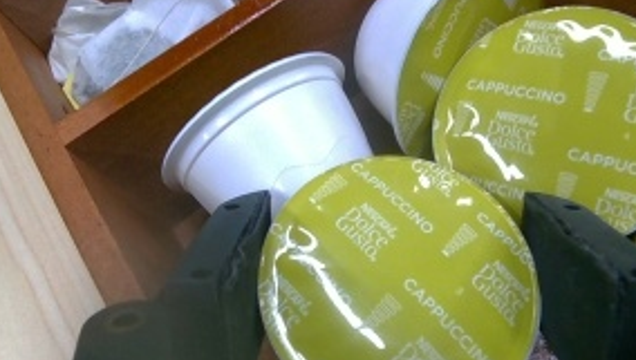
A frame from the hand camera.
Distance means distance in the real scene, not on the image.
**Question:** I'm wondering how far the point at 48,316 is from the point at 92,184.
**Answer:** 7cm.

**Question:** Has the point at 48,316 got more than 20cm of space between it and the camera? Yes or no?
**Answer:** No.

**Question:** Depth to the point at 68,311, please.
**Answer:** 15cm.

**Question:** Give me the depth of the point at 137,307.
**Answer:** 7cm.

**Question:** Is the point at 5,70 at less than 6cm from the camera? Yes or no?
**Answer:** No.

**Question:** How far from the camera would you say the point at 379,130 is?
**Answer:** 13cm.

